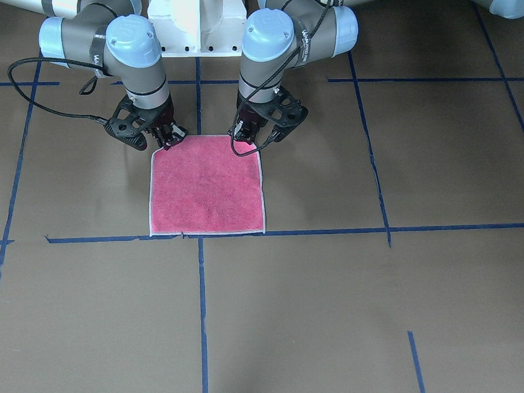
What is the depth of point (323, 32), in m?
0.63
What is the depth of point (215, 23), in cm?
104.3
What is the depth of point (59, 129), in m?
0.92
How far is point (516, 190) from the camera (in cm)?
91.0
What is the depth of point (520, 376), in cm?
74.9
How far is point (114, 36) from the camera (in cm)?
58.9
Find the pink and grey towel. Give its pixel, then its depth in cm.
(199, 185), 88.4 cm
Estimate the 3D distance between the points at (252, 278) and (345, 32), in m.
0.48
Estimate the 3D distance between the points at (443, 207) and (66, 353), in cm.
82.6
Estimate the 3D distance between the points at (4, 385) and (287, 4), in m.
0.83
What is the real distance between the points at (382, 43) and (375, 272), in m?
0.63
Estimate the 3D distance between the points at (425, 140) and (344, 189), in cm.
25.1
